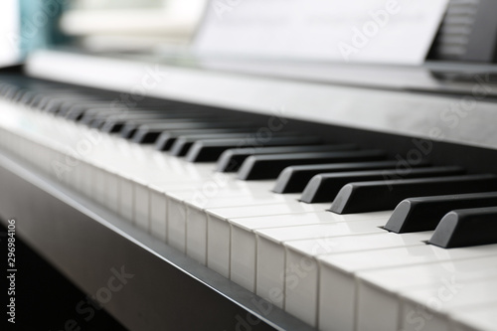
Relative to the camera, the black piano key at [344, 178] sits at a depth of 51.5 centimeters.
